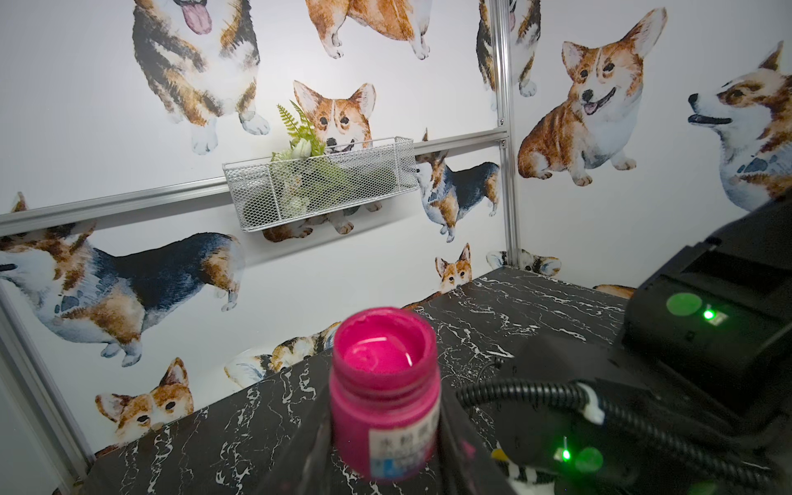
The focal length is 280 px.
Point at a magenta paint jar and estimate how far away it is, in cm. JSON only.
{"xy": [375, 425], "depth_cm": 7.1}
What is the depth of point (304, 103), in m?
0.641
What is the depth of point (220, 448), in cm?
47.2
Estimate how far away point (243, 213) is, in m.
0.490
